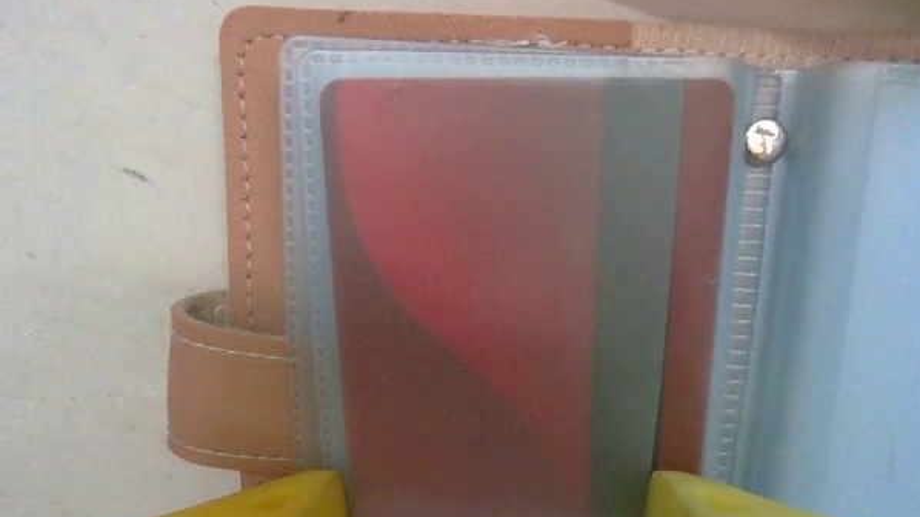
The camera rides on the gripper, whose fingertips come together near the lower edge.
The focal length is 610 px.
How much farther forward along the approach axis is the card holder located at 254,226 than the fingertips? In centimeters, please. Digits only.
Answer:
1.9
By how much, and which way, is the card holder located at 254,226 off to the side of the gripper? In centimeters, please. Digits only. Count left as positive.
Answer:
3.8
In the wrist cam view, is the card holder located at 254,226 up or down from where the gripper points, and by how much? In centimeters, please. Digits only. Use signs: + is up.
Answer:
3.8
